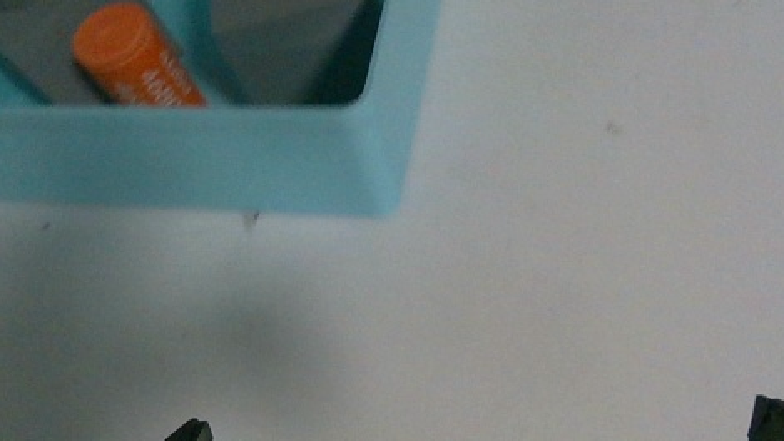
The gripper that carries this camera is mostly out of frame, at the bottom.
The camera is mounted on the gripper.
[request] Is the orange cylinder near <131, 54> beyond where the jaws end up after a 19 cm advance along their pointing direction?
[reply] Yes
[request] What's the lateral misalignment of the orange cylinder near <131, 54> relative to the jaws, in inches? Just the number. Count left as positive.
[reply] +6.1
